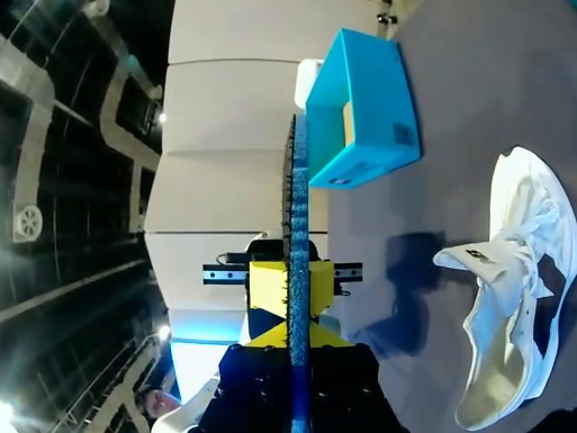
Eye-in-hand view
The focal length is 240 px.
[INFO] farther from lens, the spot at x=254, y=177 or the spot at x=331, y=191: the spot at x=254, y=177
[INFO] farther from lens, the spot at x=126, y=364 or the spot at x=159, y=183: the spot at x=126, y=364
[INFO] farther from lens, the spot at x=471, y=133 or the spot at x=97, y=251: the spot at x=97, y=251
[INFO] direct distance the spot at x=471, y=133–the spot at x=254, y=177: 1.63 metres
[INFO] the spot at x=217, y=97 camera range: 1.72 metres
